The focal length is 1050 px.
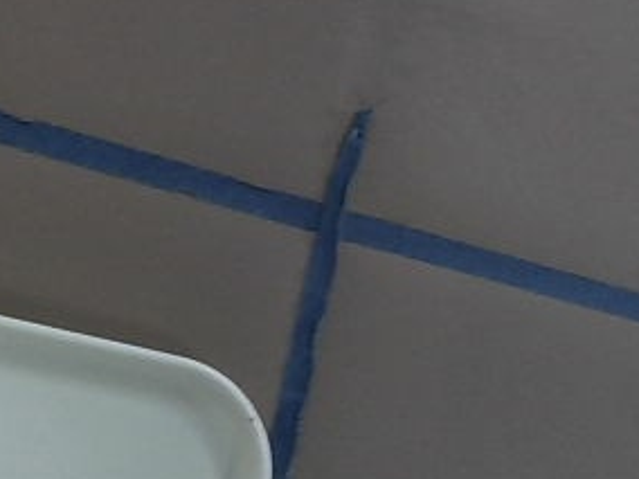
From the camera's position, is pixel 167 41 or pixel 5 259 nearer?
pixel 5 259

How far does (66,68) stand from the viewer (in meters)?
0.314

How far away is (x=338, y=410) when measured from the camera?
0.331 meters

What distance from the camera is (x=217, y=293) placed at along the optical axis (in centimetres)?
32.1

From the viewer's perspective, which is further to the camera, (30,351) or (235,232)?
(235,232)

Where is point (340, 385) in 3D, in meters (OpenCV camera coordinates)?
(0.007, 0.046, 0.332)

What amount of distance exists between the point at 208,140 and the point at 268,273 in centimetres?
4.6

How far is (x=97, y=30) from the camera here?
1.046 ft

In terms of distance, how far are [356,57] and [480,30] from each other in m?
0.048

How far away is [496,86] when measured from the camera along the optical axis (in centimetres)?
36.5

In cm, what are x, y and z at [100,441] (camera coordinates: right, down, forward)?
(-6.4, 5.9, 30.1)

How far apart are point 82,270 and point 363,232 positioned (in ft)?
0.301

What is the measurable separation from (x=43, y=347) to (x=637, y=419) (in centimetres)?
20.5

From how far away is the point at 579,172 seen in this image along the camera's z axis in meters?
0.373

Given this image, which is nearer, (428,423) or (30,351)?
(30,351)

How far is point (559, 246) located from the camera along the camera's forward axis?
0.366 metres

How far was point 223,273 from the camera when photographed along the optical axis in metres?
0.323

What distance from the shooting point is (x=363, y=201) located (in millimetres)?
342

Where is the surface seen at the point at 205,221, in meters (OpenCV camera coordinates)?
(-0.035, -0.006, 0.323)

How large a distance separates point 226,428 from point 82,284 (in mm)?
61

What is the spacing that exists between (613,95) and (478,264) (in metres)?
0.084
